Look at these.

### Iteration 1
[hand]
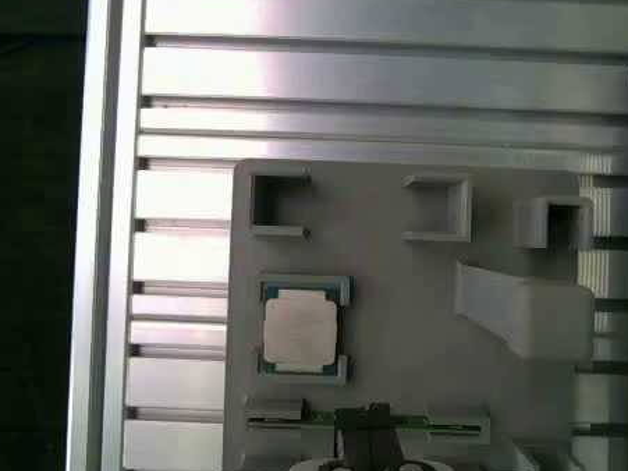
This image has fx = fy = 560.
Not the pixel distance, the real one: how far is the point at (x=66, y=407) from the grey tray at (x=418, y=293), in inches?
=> 43.7 in.

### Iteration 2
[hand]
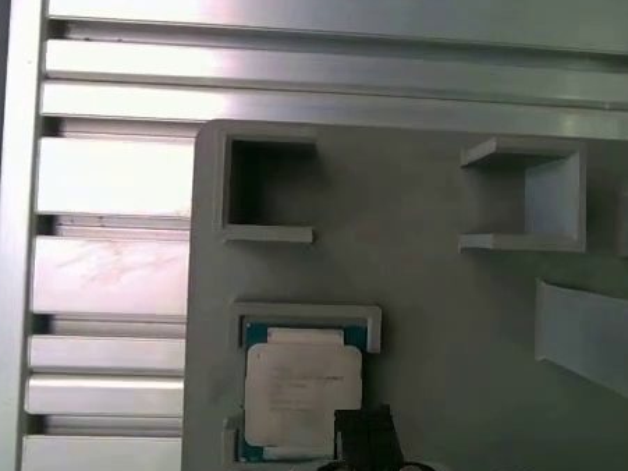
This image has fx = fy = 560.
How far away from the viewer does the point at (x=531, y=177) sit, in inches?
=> 8.6 in.
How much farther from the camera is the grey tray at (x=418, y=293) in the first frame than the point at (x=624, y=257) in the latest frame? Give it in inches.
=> 4.7 in.

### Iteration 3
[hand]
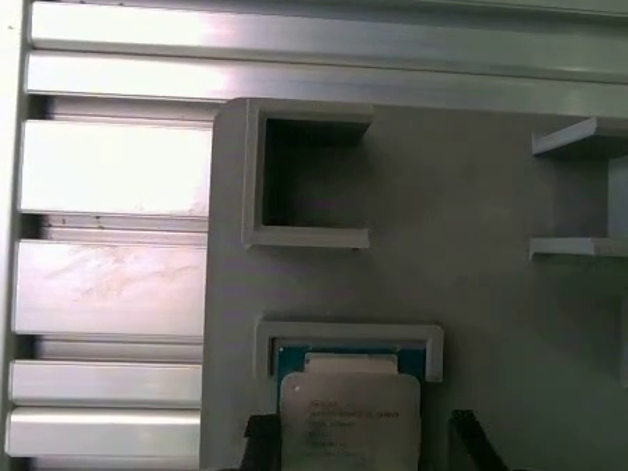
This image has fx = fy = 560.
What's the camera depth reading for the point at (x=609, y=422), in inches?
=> 7.4 in.
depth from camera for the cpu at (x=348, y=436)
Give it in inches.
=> 6.6 in.
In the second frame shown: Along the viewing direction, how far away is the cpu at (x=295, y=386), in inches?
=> 8.1 in.
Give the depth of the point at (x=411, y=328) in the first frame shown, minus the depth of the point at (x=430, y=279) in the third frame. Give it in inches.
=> 6.4 in.
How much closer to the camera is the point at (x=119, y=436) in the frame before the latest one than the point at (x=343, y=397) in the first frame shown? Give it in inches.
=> 4.7 in.
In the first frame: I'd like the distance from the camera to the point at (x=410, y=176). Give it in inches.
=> 12.5 in.
